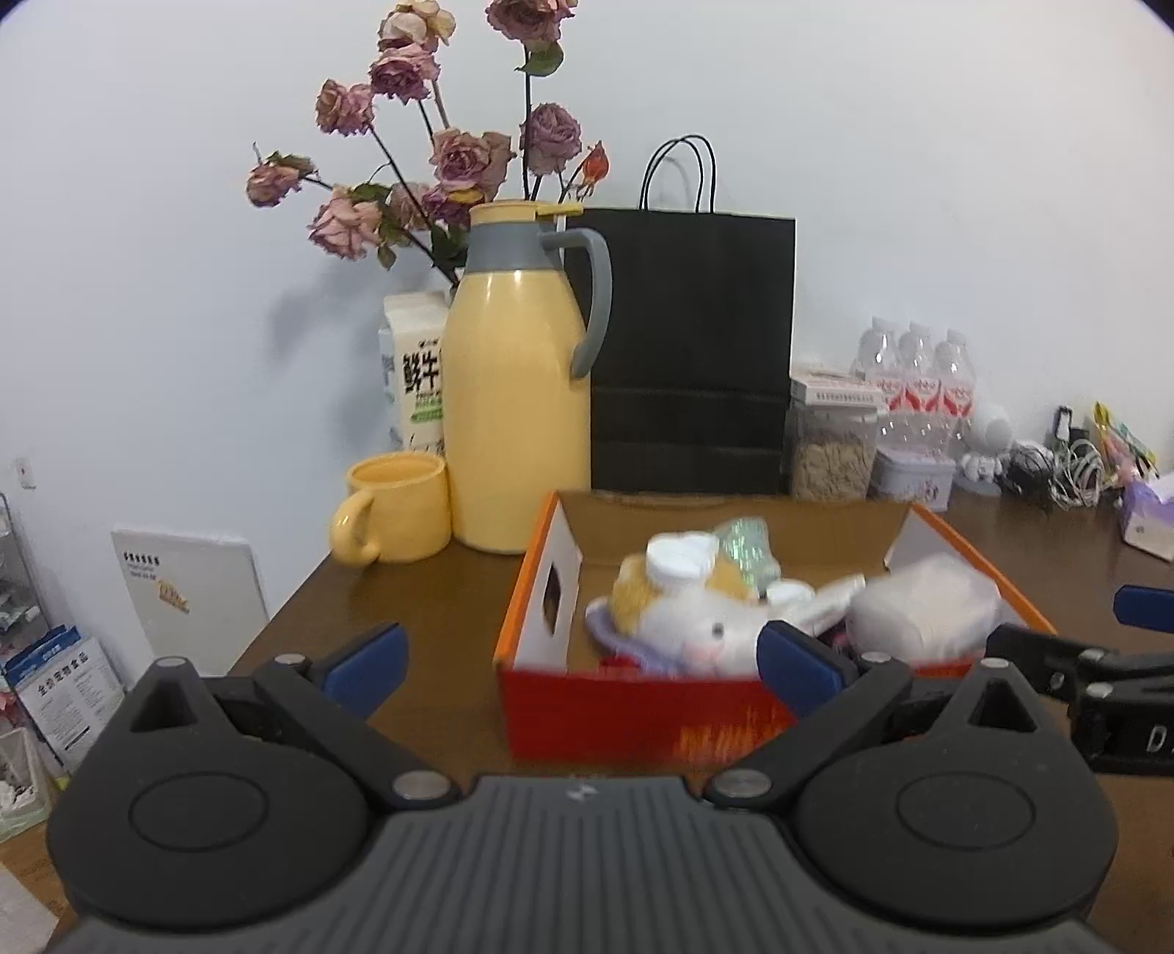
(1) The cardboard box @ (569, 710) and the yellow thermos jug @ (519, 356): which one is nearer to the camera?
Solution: The cardboard box is closest.
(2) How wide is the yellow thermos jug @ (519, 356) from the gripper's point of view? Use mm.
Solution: roughly 130 millimetres
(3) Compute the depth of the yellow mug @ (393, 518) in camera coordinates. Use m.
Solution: That's 0.464 metres.
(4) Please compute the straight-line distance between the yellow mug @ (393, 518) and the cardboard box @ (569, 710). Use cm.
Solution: Somewhere around 28.1 centimetres.
